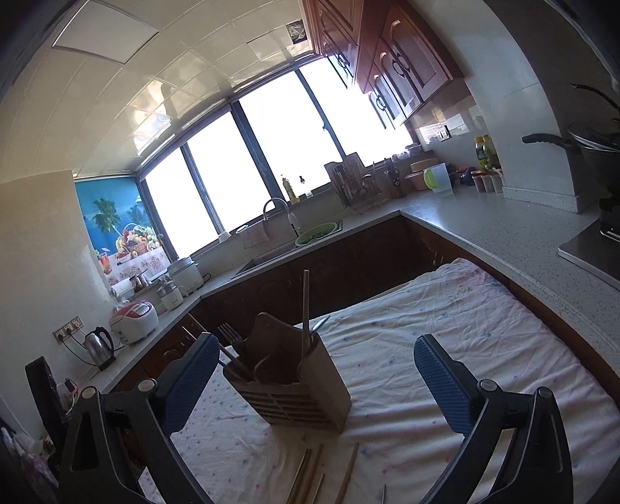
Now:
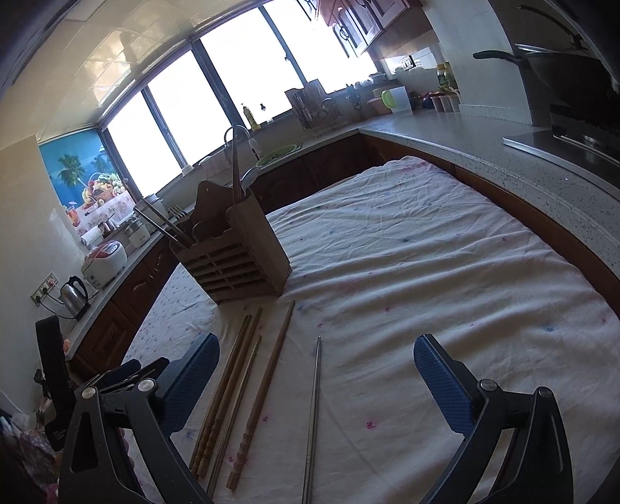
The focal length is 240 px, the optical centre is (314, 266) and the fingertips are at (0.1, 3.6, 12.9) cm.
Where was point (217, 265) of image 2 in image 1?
[278, 403]
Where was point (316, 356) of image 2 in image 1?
[381, 500]
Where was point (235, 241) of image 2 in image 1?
[303, 393]
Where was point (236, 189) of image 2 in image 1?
[305, 337]
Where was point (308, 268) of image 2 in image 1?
[370, 406]
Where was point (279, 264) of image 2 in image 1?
[341, 403]
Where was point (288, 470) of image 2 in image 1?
out of view
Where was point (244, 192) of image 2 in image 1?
[312, 338]
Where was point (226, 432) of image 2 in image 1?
out of view
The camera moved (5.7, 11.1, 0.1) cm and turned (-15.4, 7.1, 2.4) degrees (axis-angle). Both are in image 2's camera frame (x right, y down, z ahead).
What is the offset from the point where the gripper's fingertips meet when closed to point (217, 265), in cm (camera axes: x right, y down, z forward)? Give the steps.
Match in image 1: (278, 403)
Lens distortion: too large to triangulate
Depth by eye ≈ 32.2 cm
Right of the camera ≈ -13.8 cm
Down from the camera ≈ -0.1 cm
From the fingertips = (right, down, depth) - fingertips = (-13.8, -0.1, 32.2) - (0.1, 3.6, 12.9) = (-13.9, -3.7, 19.3) cm
Between the fingers? no
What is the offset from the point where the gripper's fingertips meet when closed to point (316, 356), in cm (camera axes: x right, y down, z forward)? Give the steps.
Match in image 1: (381, 500)
Lens distortion: too large to triangulate
Depth by eye ≈ 22.1 cm
Right of the camera ≈ 0.1 cm
Down from the camera ≈ 8.7 cm
From the fingertips = (right, down, depth) - fingertips = (0.1, 8.7, 22.1) - (0.1, 3.6, 12.9) = (0.0, 5.1, 9.2) cm
Between the fingers? no
